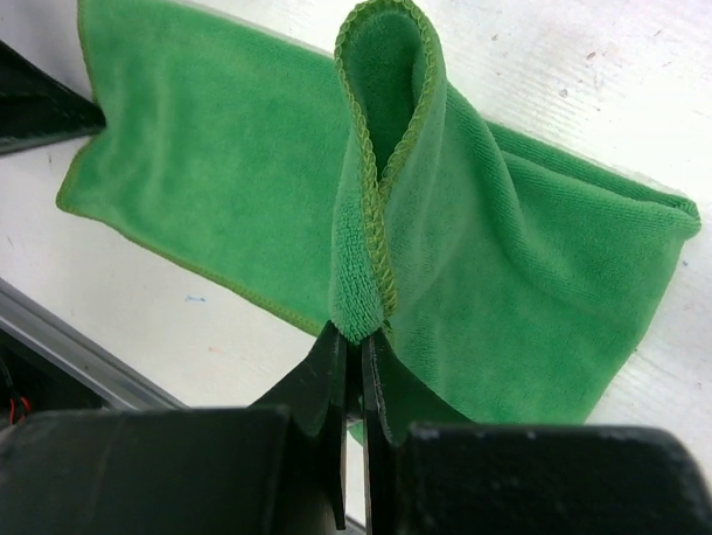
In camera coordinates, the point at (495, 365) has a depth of 246 millimetres.
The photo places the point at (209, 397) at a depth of 323 millimetres.
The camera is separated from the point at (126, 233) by 307 millimetres.
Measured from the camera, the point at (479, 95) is 225 millimetres away.
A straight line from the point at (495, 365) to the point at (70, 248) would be 300 millimetres long.
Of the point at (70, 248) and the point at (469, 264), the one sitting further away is the point at (70, 248).
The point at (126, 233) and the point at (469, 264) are 224 millimetres apart.
